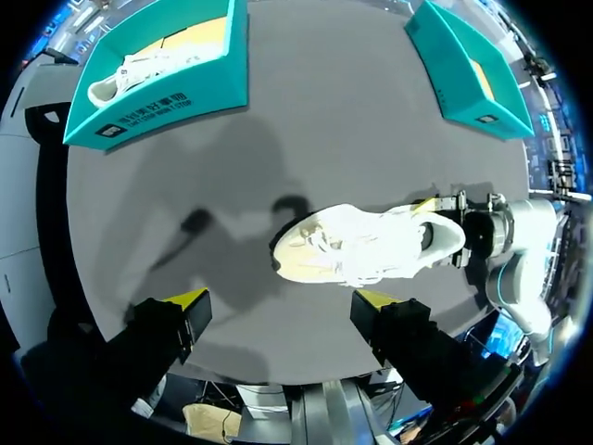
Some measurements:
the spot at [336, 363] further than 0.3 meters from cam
Yes.
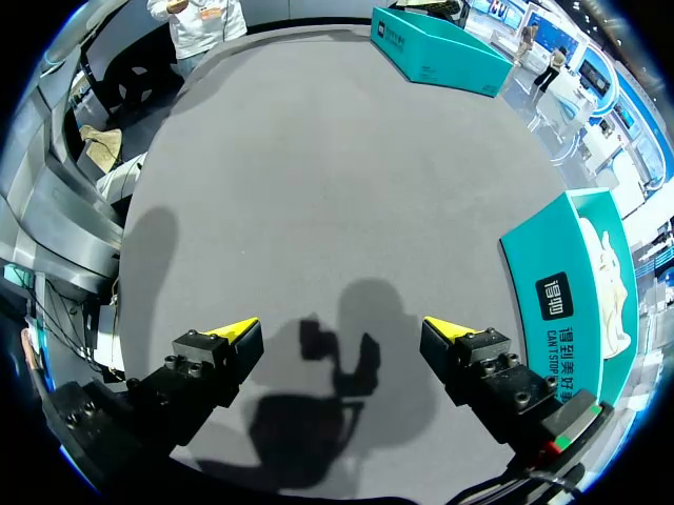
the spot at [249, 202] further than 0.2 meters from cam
Yes.
